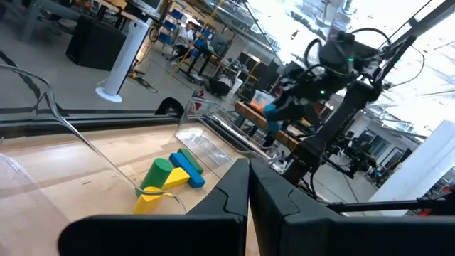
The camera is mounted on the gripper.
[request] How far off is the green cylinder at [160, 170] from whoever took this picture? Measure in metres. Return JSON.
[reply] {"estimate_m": 0.322}
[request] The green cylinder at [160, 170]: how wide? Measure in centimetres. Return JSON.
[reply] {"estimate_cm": 2.8}
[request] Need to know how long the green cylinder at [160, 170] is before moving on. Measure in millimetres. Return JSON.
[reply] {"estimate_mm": 44}
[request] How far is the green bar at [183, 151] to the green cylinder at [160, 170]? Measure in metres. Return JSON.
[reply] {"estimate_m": 0.186}
